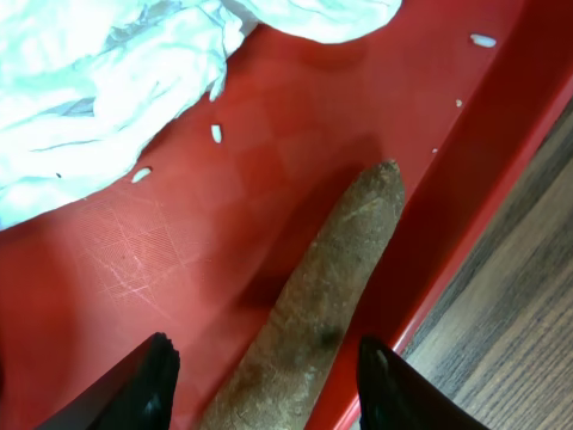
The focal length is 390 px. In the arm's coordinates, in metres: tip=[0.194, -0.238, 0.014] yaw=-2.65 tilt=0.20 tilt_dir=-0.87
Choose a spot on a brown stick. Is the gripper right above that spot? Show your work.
Brown stick: pixel (267, 395)
Going straight down, the gripper lands at: (263, 342)
Error right in the image ≈ 0.002 m
Error up in the image ≈ -0.011 m
Image right, in the arm's axes = (cos(yaw), sin(yaw)) = (cos(-2.65), sin(-2.65)) = (-0.882, -0.472)
Image up, in the arm's axes = (-sin(yaw), cos(yaw)) = (0.472, -0.882)
Move = error right * image right + error up * image up = 0.002 * (-0.882, -0.472) + (-0.011) * (0.472, -0.882) = (-0.007, 0.009) m
Goal = tip + move = (0.194, -0.238) + (-0.007, 0.009) = (0.187, -0.229) m
Distance to move = sqrt((-0.007)^2 + 0.009^2) = 0.011 m
Lined up (within 0.02 m)? 0.011 < 0.02, so yes
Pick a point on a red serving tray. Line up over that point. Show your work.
Red serving tray: pixel (166, 256)
Going straight down, the gripper lands at: (263, 342)
Error right in the image ≈ -0.030 m
Error up in the image ≈ 0.017 m
Image right, in the arm's axes = (cos(yaw), sin(yaw)) = (cos(-2.65), sin(-2.65)) = (-0.882, -0.472)
Image up, in the arm's axes = (-sin(yaw), cos(yaw)) = (0.472, -0.882)
Move = error right * image right + error up * image up = -0.030 * (-0.882, -0.472) + 0.017 * (0.472, -0.882) = (0.034, -0.001) m
Goal = tip + move = (0.194, -0.238) + (0.034, -0.001) = (0.228, -0.239) m
Distance to move = sqrt(0.034^2 + (-0.001)^2) = 0.034 m
Lined up already (within 0.02 m)? 0.034 >= 0.02, so no
